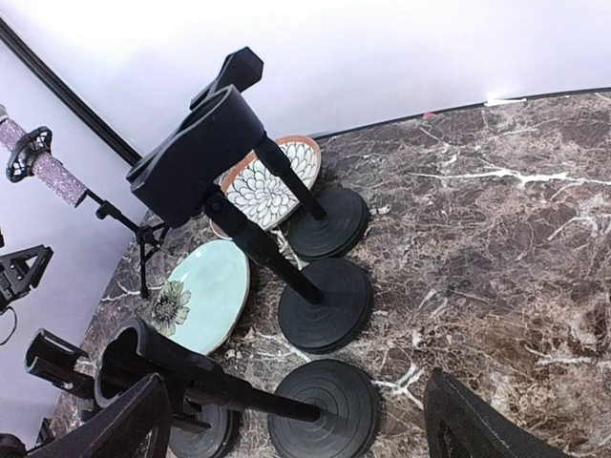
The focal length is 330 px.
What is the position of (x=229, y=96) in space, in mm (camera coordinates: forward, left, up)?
(194, 43, 84)

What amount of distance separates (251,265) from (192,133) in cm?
28.5

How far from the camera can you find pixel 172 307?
480 millimetres

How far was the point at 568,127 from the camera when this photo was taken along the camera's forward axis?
288 mm

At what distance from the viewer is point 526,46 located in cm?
31.0

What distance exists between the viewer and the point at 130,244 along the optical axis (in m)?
0.748

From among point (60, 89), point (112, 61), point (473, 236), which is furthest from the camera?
point (60, 89)

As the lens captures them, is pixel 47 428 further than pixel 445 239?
Yes

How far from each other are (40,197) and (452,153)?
844mm

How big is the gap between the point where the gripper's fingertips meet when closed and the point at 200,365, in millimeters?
62

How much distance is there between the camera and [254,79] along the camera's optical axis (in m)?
0.278

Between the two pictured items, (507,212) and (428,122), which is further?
(428,122)

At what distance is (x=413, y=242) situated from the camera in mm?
334

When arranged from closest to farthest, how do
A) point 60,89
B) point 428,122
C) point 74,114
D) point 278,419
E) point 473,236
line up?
point 278,419 < point 473,236 < point 428,122 < point 60,89 < point 74,114

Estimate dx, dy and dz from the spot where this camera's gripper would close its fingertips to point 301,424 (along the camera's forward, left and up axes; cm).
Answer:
(16.7, -0.4, -12.4)

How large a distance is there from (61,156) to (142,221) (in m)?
0.281

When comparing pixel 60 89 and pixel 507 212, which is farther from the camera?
pixel 60 89

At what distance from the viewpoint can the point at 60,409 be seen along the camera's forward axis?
518 millimetres

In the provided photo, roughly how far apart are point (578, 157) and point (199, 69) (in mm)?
590

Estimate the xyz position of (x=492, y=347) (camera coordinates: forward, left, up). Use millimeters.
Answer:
(228, -163, -99)

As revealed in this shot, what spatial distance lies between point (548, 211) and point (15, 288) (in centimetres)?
70.0

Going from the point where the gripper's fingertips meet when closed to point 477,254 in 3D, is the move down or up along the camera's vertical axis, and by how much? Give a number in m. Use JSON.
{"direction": "up", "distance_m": 0.028}

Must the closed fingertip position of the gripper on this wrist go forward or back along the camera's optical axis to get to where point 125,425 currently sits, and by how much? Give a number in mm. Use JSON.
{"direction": "back", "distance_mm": 28}

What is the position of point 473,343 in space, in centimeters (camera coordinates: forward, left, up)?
(24.0, -15.0, -9.7)

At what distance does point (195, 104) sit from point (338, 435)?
0.320m

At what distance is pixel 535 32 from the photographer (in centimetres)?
29.0

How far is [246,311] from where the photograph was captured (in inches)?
15.94
